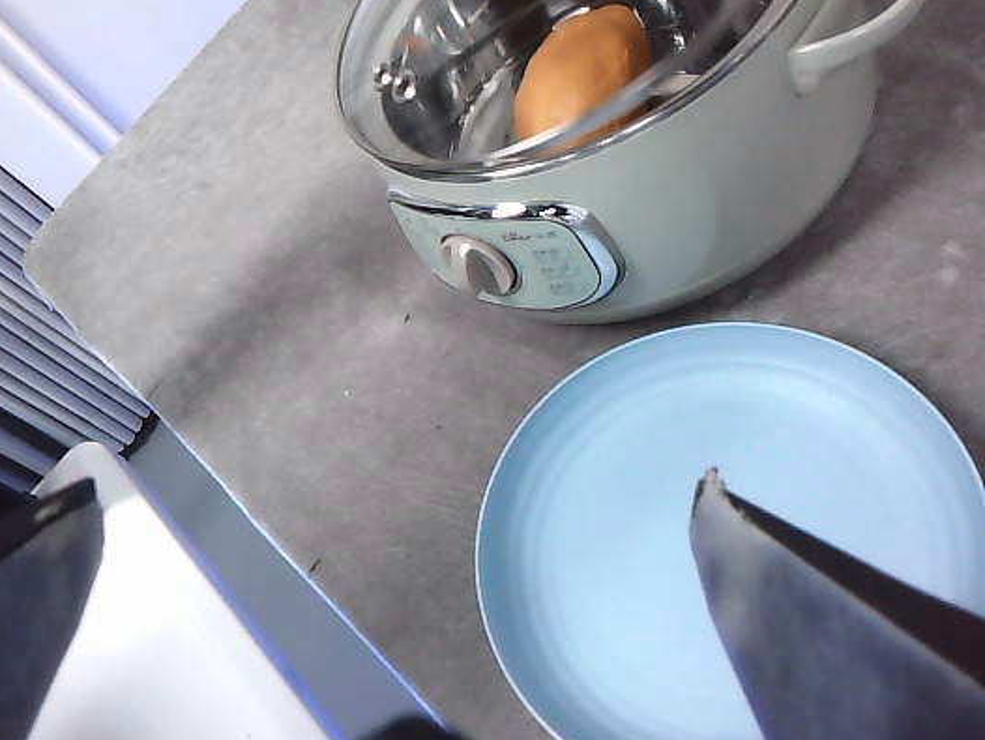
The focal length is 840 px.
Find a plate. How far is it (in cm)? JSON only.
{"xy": [611, 529], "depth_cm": 38.4}
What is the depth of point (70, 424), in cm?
168.5
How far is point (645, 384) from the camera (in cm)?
40.6
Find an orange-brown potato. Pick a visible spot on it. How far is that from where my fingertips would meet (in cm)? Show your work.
Where the fingertips would meet: pixel (399, 501), depth ≈ 13.4 cm
Orange-brown potato: pixel (581, 70), depth ≈ 40.5 cm
Forward = object depth − fingertip depth = 40.5 − 13.4 = 27.1 cm
Right of the fingertips ≈ 8.6 cm
Down from the fingertips ≈ -15.4 cm
Straight-line distance = √(forward² + right² + down²) = √(27.1² + 8.6² + (-15.4)²) = 32.3 cm
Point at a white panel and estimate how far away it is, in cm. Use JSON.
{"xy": [201, 641], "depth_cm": 47.6}
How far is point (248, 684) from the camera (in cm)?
44.5
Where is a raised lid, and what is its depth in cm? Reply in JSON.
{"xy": [536, 2], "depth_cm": 46.5}
